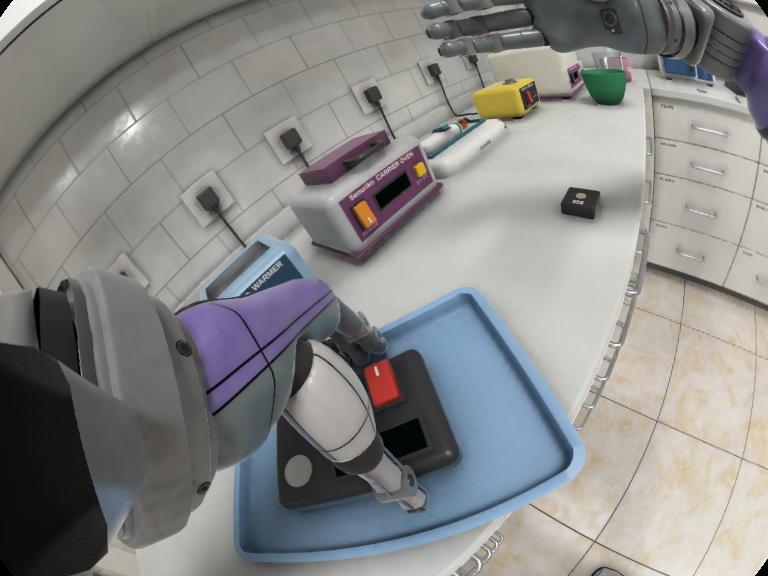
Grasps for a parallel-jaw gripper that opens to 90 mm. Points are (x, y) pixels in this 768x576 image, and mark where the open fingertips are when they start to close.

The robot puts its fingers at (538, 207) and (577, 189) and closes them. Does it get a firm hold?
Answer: No

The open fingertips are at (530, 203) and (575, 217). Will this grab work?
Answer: No

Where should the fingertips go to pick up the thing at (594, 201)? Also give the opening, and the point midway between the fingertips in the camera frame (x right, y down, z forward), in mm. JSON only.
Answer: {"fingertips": [[558, 203], [605, 207]], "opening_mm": 56, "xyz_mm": [217, -90, 249]}

